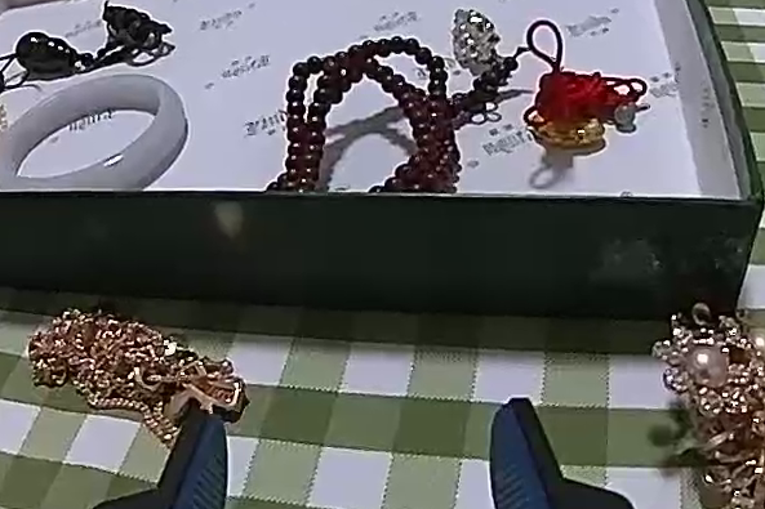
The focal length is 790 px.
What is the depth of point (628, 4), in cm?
28.0
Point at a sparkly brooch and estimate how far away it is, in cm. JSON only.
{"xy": [741, 396], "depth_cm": 13.3}
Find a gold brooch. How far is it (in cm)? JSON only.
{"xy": [132, 366], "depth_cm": 17.7}
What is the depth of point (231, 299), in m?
0.193
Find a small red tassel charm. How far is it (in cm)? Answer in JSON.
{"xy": [569, 111], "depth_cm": 21.5}
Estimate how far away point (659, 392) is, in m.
0.155
